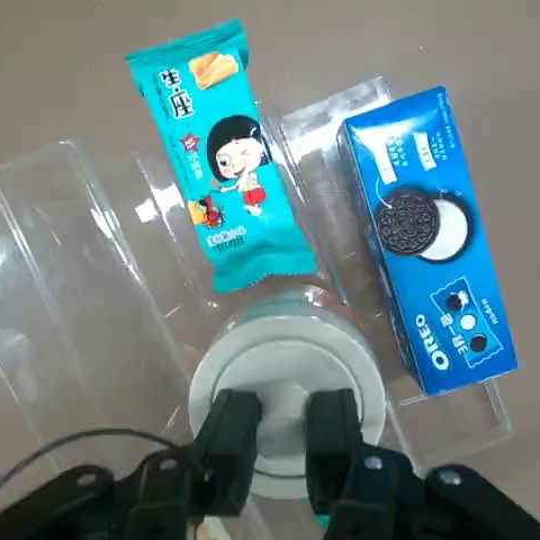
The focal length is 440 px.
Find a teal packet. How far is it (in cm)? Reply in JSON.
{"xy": [191, 79], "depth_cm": 20.0}
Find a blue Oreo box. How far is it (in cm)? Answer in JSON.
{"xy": [424, 230], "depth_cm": 25.4}
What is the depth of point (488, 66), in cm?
32.3
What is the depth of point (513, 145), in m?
0.33
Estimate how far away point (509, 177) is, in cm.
33.5
